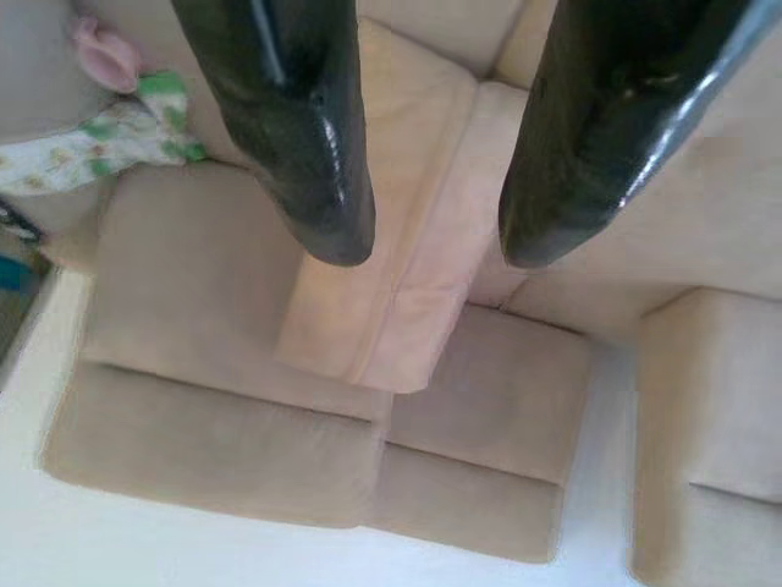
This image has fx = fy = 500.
the fabric at (137, 434) long side	0.57 metres
the fabric at (137, 434) - width	0.20 metres
distance from camera to the fabric at (137, 434)	0.85 metres
